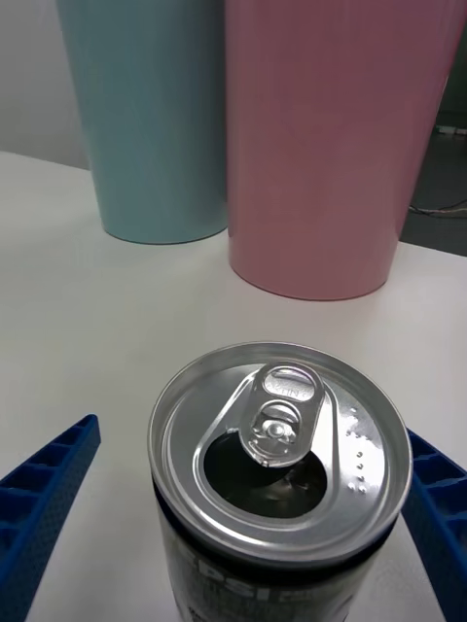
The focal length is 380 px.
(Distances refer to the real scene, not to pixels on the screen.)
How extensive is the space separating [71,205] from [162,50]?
0.830ft

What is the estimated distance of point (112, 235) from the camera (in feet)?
1.332

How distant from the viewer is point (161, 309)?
0.964 ft

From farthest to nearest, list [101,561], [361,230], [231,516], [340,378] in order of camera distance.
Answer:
1. [361,230]
2. [101,561]
3. [340,378]
4. [231,516]

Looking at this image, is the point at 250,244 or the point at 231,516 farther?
the point at 250,244

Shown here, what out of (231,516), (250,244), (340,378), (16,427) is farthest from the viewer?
(250,244)

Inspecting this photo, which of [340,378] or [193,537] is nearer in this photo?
[193,537]

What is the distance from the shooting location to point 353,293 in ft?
1.003

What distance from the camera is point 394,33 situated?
0.203 m

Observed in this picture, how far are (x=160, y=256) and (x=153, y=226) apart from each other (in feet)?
0.108

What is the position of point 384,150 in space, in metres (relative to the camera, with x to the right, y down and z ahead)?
(0.099, -0.104, 0.241)

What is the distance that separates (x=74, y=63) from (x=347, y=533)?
387 millimetres

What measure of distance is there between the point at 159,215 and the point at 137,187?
3.2 cm

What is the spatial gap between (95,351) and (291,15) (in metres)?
0.230

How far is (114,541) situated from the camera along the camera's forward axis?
0.509 feet

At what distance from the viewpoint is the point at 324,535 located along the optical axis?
0.205 feet

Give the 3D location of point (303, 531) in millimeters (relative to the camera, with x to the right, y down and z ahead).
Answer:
(12, 36, 63)

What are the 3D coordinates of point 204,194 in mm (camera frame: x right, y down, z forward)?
(-25, -118, 377)

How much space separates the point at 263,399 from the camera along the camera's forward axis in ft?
0.276

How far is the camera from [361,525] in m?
0.064

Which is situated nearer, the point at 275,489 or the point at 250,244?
the point at 275,489

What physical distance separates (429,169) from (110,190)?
4.190 meters

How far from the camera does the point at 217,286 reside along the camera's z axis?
324mm
